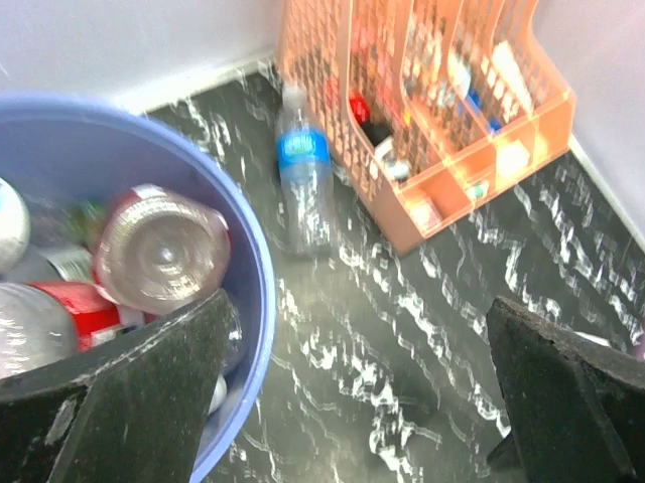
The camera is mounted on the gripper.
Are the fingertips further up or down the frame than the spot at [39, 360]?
In the frame, the fingertips appear further up.

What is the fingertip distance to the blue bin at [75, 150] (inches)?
9.5 inches away.

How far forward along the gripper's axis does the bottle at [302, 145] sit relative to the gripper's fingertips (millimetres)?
Roughly 345 millimetres.

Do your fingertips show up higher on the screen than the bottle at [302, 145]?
No.

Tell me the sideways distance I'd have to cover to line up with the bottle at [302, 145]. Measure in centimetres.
7.1 centimetres to the left, more or less.

